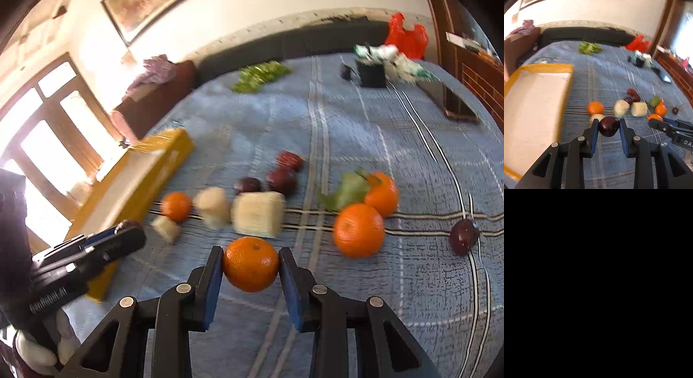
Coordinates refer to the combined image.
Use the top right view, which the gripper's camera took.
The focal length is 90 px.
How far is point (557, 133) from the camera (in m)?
0.112
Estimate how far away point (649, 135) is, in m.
0.186
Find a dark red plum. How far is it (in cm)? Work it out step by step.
Position in the image: (609, 126)
Edges: (604, 136), (612, 116)
Size in the image = sqrt((612 - 604)^2 + (136 - 116)^2) = 22 px
True size ≈ 2.8 cm
Depth = focal length * true size / size in the image = 90 * 2.8 / 22 = 11.5 cm
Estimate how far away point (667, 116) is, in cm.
24.6
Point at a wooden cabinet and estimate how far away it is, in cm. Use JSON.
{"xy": [680, 75], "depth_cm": 78.1}
